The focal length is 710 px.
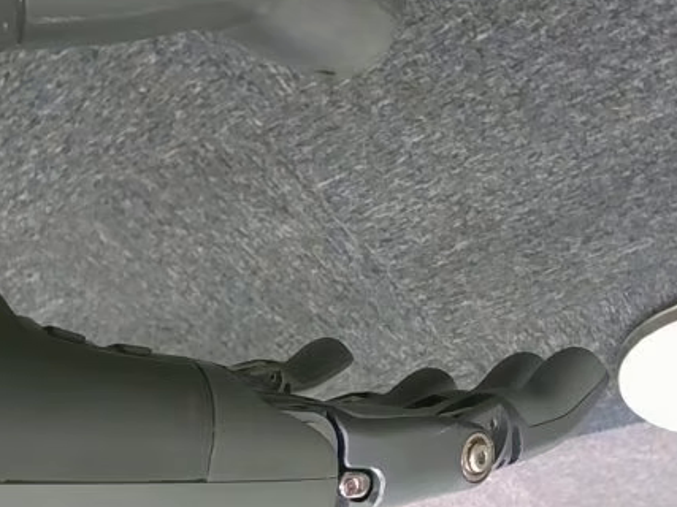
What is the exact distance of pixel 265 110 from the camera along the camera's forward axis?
0.876 metres

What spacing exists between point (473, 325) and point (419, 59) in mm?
431

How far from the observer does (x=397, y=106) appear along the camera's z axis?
32.31 inches

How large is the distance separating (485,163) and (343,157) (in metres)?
0.178

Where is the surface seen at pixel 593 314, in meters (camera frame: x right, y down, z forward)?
(0.358, 0.086, 0.959)

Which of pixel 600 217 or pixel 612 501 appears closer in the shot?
pixel 600 217

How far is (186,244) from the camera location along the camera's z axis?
3.571ft

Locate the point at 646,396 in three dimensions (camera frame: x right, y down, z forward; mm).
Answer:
(448, 209, 983)

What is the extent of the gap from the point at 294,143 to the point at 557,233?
0.351m

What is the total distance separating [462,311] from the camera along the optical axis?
1023 millimetres

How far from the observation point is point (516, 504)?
1.382 metres

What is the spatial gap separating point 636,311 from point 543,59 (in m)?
0.397

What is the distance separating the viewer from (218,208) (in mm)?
1015

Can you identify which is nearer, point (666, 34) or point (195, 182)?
point (666, 34)

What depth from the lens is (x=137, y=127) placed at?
952mm

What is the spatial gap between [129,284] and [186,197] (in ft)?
0.839

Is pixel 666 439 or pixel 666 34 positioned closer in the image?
pixel 666 34

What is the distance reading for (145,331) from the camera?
128.7cm

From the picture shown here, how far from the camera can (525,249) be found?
912 millimetres

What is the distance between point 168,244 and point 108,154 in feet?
0.545

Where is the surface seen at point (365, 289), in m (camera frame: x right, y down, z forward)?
(0.042, 0.053, 1.046)
